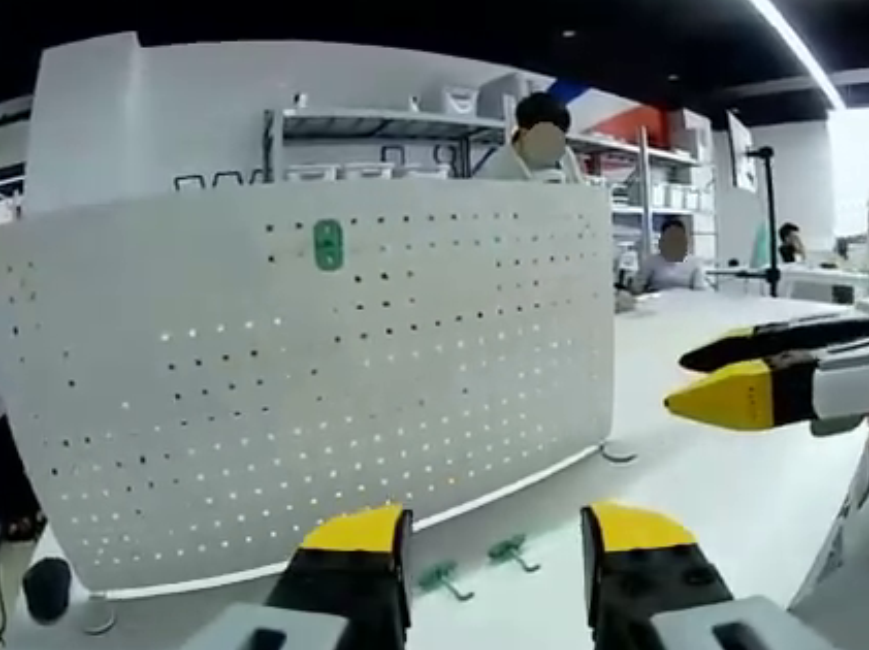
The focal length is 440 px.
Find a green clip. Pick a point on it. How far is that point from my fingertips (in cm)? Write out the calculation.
Where the fingertips would meet: pixel (483, 472), depth ≈ 12.4 cm
Green clip: pixel (327, 234), depth ≈ 35.4 cm
Ahead = object depth - fingertip depth = 35.4 - 12.4 = 23.0 cm
Right of the fingertips ≈ -13.9 cm
Down from the fingertips ≈ -11.1 cm
Total distance = √(ahead² + right² + down²) = √(23.0² + (-13.9)² + (-11.1)²) = 29.1 cm
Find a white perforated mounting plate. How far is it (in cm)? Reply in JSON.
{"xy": [217, 393], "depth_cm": 31.0}
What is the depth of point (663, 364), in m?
0.953
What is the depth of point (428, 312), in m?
0.420
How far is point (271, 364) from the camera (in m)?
0.337
